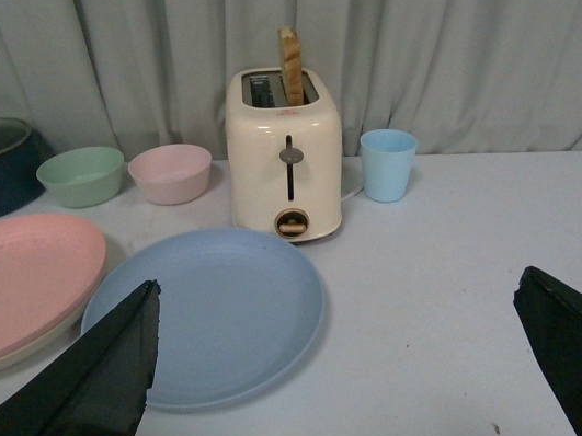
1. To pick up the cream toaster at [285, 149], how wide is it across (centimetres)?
Approx. 12.6 centimetres
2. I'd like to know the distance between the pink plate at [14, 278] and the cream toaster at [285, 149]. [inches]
Approx. 13.3 inches
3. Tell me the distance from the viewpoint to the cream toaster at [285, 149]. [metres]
Approx. 0.450 metres
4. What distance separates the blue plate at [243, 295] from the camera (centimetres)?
Approx. 45.6 centimetres
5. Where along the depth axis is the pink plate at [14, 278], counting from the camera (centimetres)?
Approx. 48.7 centimetres
